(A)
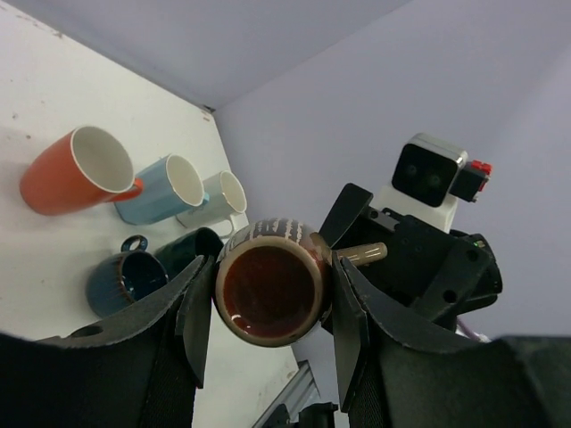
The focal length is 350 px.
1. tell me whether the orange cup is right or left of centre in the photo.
left
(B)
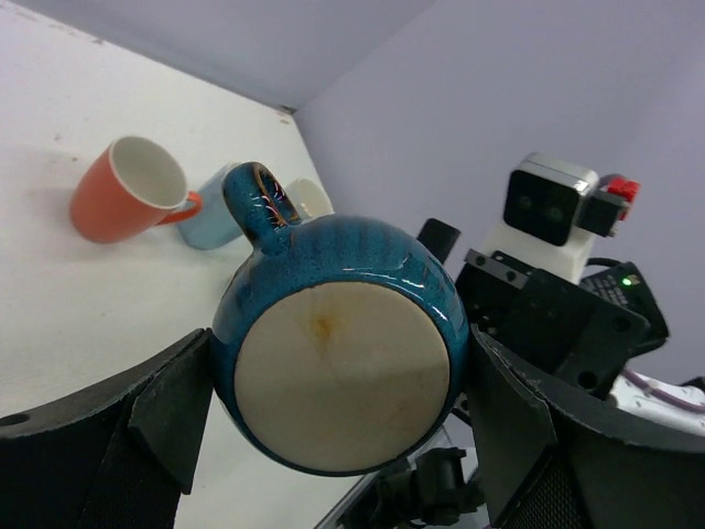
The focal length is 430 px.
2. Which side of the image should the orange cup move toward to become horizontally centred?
right
